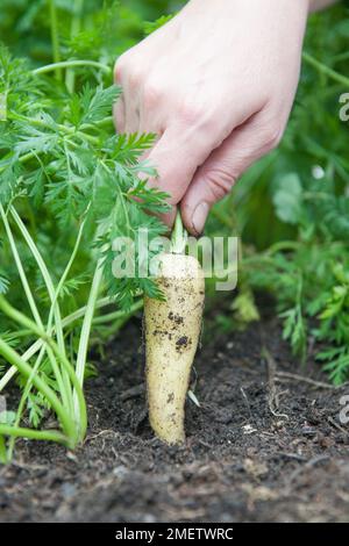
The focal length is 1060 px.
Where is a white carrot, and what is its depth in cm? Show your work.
Pixel: (172, 339)
Endpoints: (165, 442), (179, 216)
Size in the image = √((179 − 165)² + (442 − 216)²) = 226 px
Real size ≈ 12.5 cm
Depth = focal length × real size / size in the image = 1060 × 12.5 / 226 = 58.6 cm
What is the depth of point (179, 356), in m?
0.59
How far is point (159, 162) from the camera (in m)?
0.56
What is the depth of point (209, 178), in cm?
58.7
